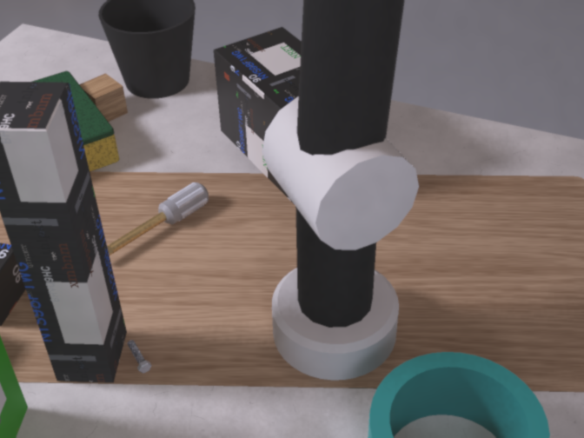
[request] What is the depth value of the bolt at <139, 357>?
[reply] ~55.2 cm.
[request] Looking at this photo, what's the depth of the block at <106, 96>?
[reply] ~74.6 cm.
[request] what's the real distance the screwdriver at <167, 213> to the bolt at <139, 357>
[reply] ~13.3 cm.
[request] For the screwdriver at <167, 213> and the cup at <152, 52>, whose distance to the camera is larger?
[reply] The cup.
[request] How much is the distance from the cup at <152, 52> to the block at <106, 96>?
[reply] ~5.6 cm.
